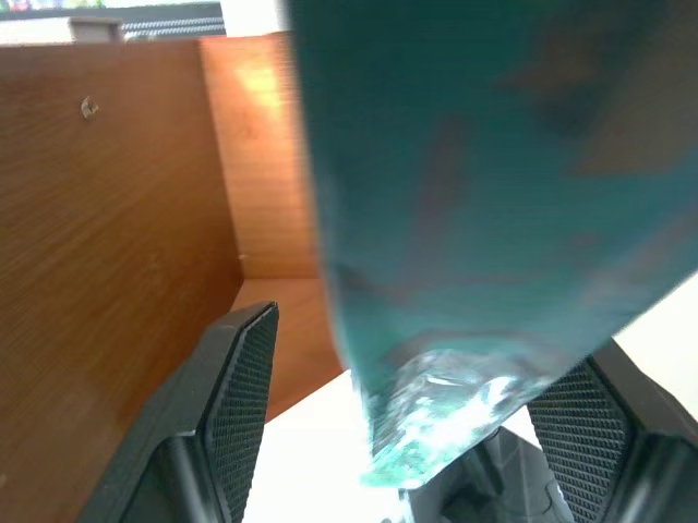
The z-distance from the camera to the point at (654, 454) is 0.06 m.
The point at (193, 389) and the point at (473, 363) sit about 0.05 m from each other.
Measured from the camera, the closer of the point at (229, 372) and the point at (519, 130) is the point at (519, 130).
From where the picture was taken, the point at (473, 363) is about 0.07 m away.
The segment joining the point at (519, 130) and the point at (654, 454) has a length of 0.05 m.
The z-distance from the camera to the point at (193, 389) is 0.07 m.
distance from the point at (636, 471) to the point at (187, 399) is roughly 0.07 m
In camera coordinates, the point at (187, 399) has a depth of 0.07 m.
